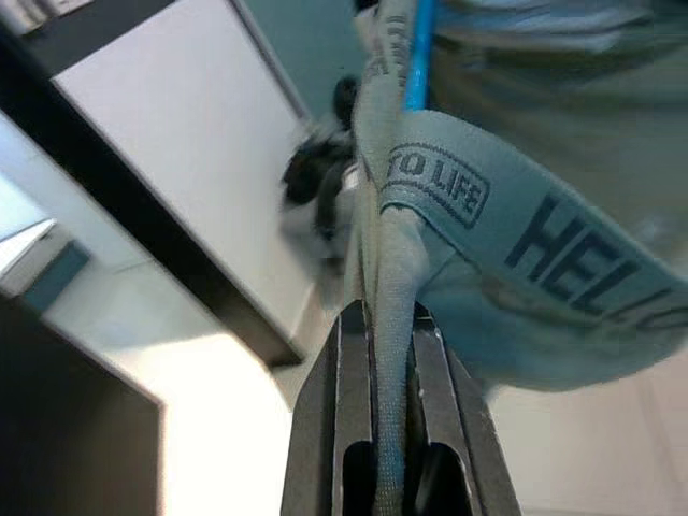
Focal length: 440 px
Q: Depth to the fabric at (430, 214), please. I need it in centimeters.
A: 9.8
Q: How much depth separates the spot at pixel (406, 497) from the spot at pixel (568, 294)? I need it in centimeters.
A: 4.2
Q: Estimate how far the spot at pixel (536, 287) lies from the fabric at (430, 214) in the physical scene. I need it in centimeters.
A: 3.9
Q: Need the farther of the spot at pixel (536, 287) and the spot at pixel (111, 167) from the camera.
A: spot at pixel (111, 167)
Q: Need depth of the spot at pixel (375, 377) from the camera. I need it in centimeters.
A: 7.6
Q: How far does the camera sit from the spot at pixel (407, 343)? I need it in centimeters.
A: 8.1
